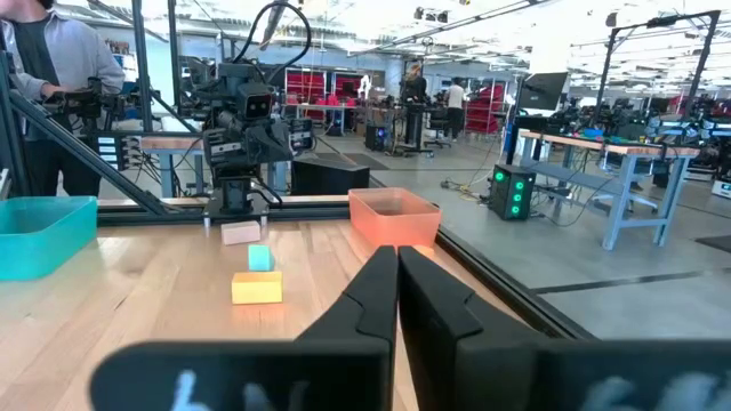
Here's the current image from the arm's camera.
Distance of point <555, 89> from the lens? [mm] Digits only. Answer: 3096
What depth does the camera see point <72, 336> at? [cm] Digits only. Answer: 38.2
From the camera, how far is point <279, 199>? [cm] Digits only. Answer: 80.0
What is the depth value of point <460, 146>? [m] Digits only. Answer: 5.250
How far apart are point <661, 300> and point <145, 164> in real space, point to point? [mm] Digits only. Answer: 2947
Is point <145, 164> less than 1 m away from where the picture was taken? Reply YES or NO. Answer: NO.
